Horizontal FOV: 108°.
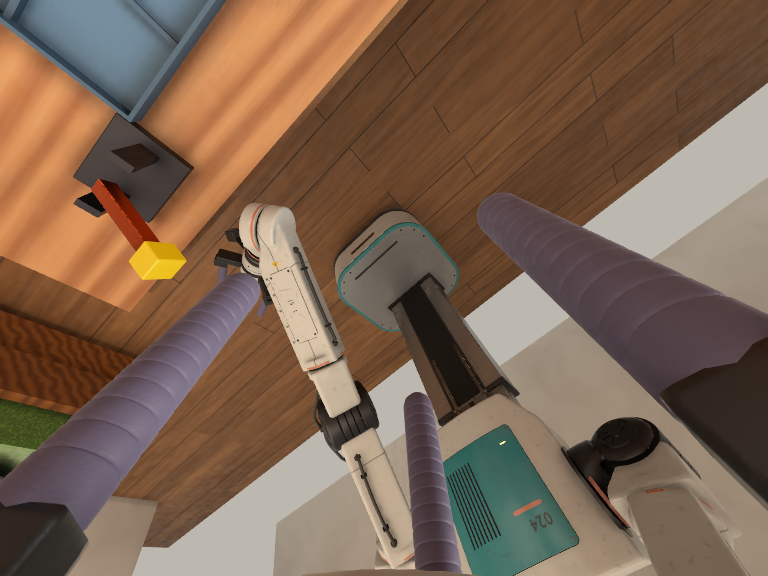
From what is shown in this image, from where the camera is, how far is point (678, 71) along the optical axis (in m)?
1.33

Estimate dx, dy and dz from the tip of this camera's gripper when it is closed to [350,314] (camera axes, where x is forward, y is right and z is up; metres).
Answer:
(1.528, -0.200, -0.148)

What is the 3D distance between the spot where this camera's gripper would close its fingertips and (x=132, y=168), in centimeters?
41.0

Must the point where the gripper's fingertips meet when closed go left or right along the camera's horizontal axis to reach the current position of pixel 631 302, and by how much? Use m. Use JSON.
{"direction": "right", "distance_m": 0.038}

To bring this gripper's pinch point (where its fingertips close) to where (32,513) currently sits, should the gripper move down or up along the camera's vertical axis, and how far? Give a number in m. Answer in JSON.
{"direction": "down", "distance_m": 0.027}

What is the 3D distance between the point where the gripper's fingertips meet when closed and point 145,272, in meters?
0.33

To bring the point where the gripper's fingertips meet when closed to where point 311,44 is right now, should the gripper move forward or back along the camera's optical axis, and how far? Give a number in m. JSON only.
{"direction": "forward", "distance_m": 0.256}

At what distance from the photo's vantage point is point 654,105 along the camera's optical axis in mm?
1399

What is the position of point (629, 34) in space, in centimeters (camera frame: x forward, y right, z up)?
(119.8, 105.1, 108.5)

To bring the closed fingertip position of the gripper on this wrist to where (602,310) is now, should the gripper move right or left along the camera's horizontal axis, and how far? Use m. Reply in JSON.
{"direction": "right", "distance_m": 0.037}

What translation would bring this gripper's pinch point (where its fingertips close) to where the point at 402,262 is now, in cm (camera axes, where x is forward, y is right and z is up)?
(110.7, 8.2, 12.4)

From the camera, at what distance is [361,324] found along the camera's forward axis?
1.73 m

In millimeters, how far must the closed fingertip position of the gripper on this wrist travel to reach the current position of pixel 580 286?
96

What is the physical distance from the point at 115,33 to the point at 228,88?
0.407 ft

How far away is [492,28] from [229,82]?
1.17 metres

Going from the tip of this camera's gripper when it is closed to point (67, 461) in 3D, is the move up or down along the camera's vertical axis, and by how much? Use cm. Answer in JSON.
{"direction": "down", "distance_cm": 2.3}

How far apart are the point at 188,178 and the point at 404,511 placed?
0.70 meters

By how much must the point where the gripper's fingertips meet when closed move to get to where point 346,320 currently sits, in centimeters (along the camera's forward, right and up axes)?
(154.5, -22.6, -18.6)

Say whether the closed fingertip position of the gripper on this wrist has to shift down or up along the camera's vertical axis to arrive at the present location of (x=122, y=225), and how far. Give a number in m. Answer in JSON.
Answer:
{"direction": "up", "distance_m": 0.085}

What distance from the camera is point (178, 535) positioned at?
260.9 cm
